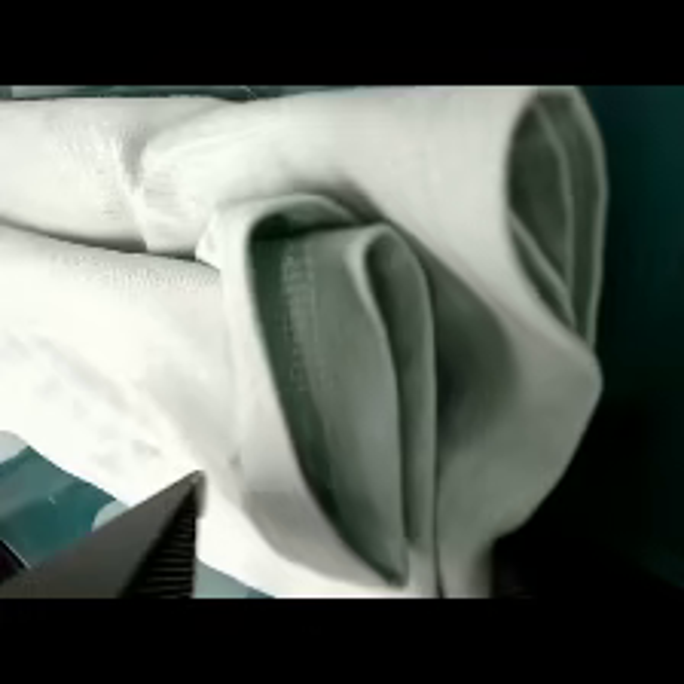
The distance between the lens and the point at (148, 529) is 5.0 in.
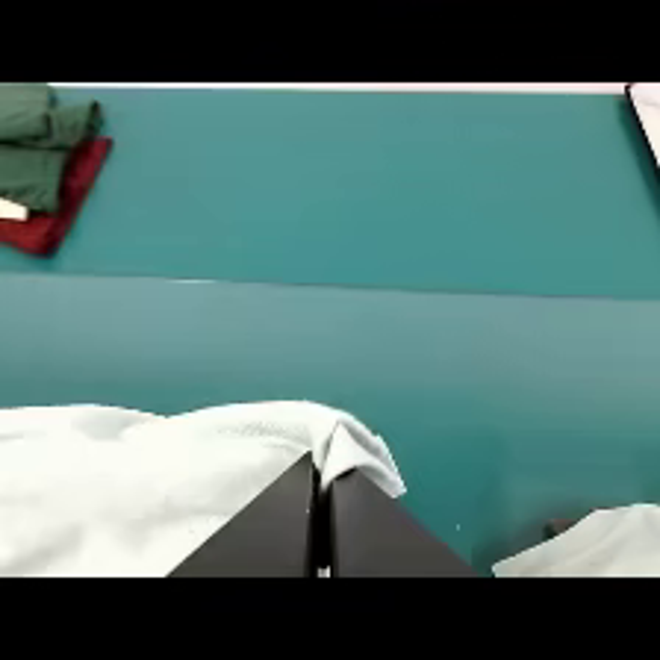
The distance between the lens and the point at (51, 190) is 32.3 in.
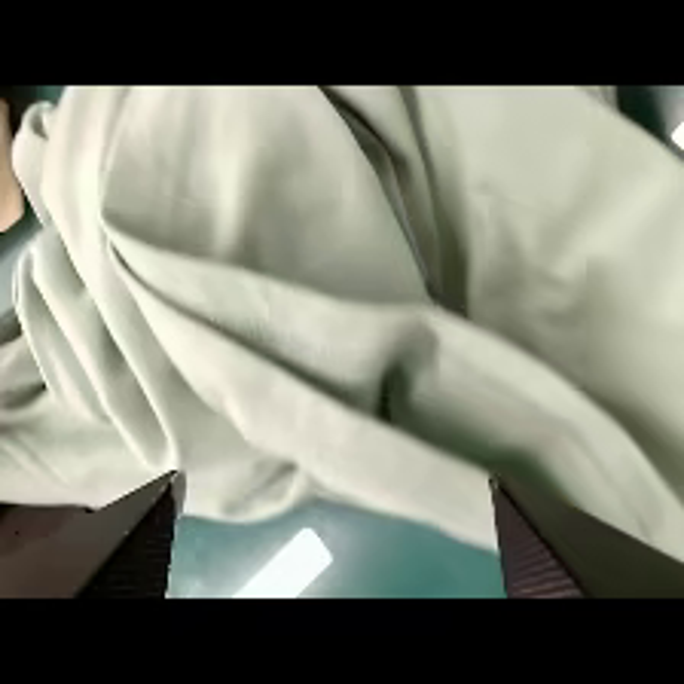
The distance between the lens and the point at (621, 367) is 9.1 in.
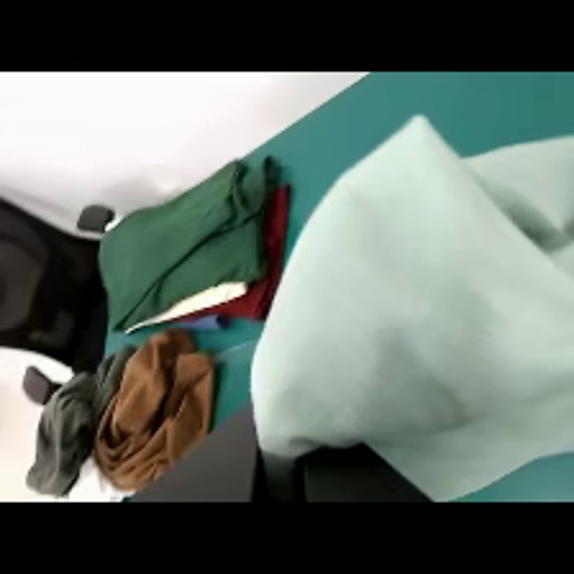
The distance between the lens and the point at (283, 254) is 27.2 in.
